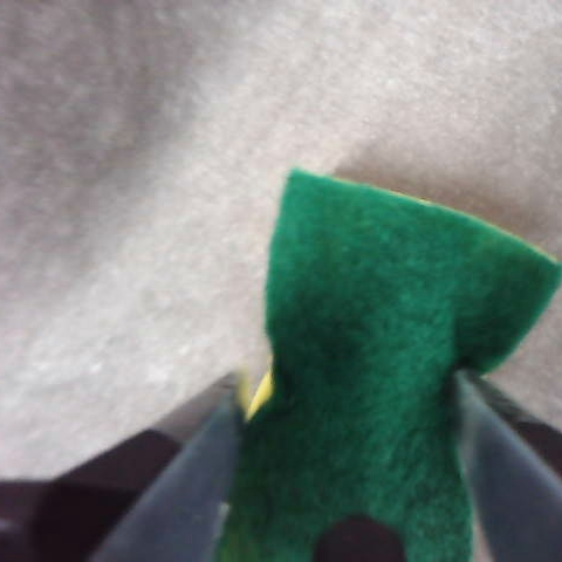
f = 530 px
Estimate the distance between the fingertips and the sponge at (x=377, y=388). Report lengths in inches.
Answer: approx. 0.6 inches
